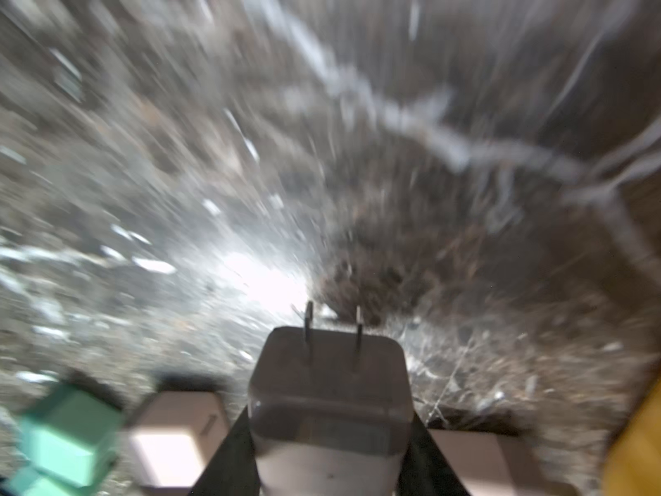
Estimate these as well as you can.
Who's closer to the camera, the pinkish beige plug at (329, 378) or the spot at pixel (426, 358)?
[a] the spot at pixel (426, 358)
[b] the pinkish beige plug at (329, 378)
Answer: [b] the pinkish beige plug at (329, 378)
How far would I have to move to get from the pinkish beige plug at (329, 378) to the spot at pixel (196, 65) in a straight line?
[a] 11.0 cm
[b] 6.6 cm
Answer: [a] 11.0 cm
What is the depth value of the spot at pixel (196, 65)?
[a] 10.2 cm
[b] 6.4 cm
Answer: [a] 10.2 cm
Say which is nearer to the lens: the spot at pixel (308, 109) or the spot at pixel (188, 418).
[a] the spot at pixel (308, 109)
[b] the spot at pixel (188, 418)
Answer: [a] the spot at pixel (308, 109)
Please give distance of the spot at pixel (308, 109) from the spot at pixel (426, 358).
[a] 18.3 cm
[b] 10.8 cm
Answer: [b] 10.8 cm
Estimate the true distance between the spot at pixel (493, 167) and the spot at pixel (241, 180).
[a] 22.9 cm
[b] 6.0 cm
[c] 14.6 cm
[d] 9.4 cm
Answer: [d] 9.4 cm
Compute the depth of the spot at pixel (121, 296) in camera coordinates.
[a] 14.1 cm
[b] 9.3 cm
Answer: [a] 14.1 cm
